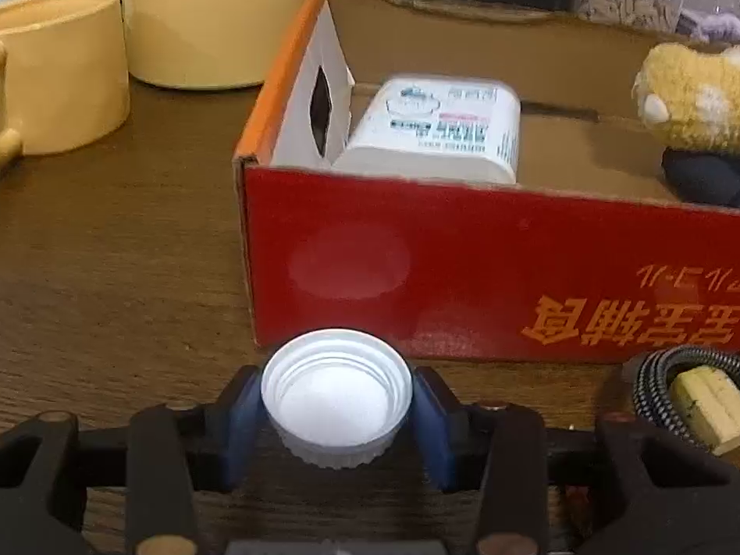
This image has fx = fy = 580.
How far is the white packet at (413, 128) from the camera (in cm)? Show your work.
Actual size ≈ 5.9 cm
Edges: (357, 125), (518, 134)
Apparent size = √((518 - 357)² + (134 - 125)²) = 161 px
Depth = focal length · actual size / apparent size = 580 · 5.9 / 161 = 21.3 cm
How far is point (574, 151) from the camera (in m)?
0.316
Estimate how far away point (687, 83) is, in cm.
24.6
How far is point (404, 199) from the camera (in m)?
0.146
